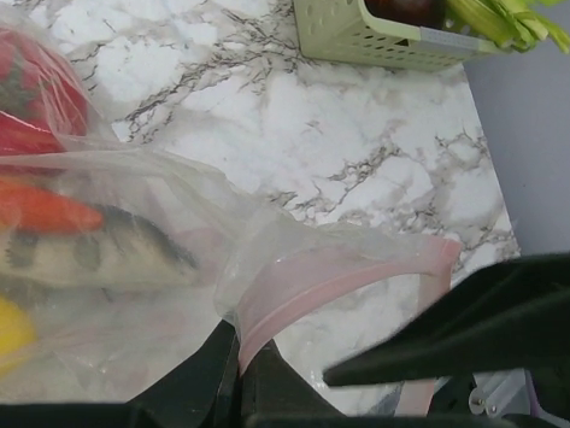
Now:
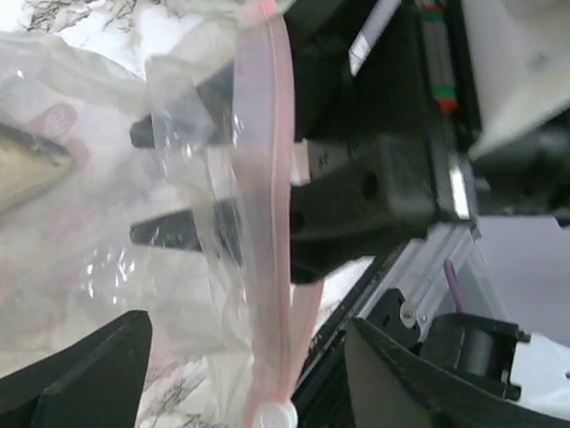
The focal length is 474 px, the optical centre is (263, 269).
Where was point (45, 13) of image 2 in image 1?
[193, 73]
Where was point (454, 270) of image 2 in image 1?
hidden
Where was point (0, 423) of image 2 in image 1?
on the gripper
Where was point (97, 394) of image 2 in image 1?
on the gripper
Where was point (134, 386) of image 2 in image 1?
on the gripper
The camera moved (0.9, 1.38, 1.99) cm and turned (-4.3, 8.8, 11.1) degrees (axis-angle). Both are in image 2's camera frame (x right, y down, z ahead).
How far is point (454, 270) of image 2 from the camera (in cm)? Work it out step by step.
Same point in image 1: hidden, so can't triangulate
Depth: about 61.2 cm
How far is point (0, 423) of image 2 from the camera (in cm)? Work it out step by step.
Same point in image 1: it moves with the camera, so can't triangulate
Depth: about 6.7 cm
